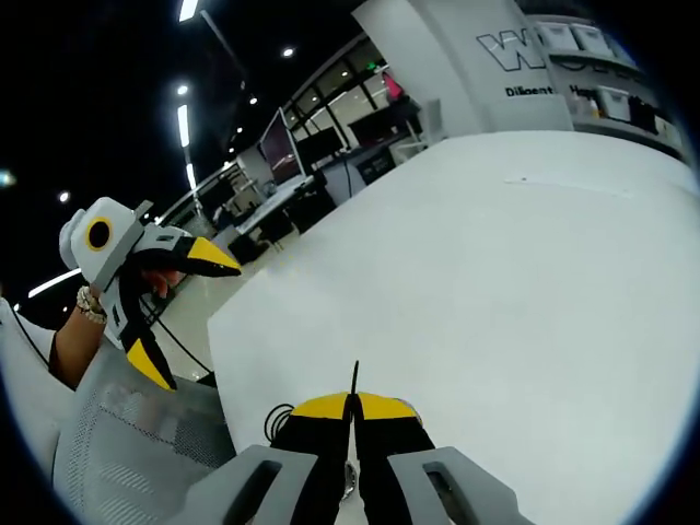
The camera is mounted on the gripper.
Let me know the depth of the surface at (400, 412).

78mm, roughly.

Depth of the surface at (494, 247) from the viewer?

About 234mm from the camera.

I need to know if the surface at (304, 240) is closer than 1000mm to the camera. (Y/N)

Y.

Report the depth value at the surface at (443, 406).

Its depth is about 139mm.

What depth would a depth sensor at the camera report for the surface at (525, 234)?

221mm.

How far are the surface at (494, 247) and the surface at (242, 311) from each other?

Straight line: 436mm.

